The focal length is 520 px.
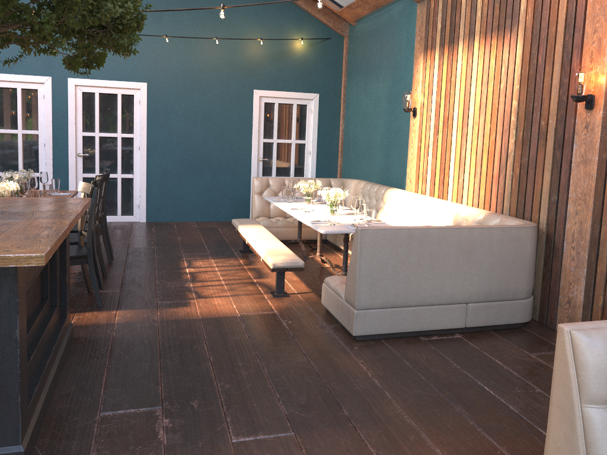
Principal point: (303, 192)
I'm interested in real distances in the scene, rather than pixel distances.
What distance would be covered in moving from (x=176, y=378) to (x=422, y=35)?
4.99 metres

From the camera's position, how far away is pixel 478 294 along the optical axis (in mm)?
4125

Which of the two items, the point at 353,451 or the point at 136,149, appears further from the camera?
the point at 136,149

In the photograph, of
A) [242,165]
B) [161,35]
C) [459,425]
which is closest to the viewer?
[459,425]

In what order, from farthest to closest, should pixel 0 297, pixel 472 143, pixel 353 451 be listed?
pixel 472 143 > pixel 353 451 > pixel 0 297

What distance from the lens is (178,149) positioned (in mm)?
8470

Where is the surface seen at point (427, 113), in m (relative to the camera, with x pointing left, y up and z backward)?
(-1.49, 0.95, -6.31)

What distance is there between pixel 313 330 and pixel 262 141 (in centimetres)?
522

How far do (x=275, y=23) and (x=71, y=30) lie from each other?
230 inches

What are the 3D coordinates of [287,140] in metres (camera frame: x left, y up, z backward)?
(0.28, 0.88, -8.98)

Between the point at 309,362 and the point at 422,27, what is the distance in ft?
14.9

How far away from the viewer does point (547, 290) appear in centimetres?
438

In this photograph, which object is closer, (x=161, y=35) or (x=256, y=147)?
(x=161, y=35)

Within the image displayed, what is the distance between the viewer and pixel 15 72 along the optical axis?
7.69m

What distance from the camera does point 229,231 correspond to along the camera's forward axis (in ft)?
26.1

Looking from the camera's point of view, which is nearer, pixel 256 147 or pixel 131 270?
pixel 131 270

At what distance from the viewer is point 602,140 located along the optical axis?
3.86 meters

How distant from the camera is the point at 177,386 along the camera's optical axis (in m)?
3.11

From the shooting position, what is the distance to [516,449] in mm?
2610

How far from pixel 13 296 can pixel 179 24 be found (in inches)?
268

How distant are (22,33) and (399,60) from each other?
5.02 m

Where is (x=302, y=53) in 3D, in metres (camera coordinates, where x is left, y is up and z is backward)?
(0.03, 2.35, -8.85)

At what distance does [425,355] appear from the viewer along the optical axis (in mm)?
3697
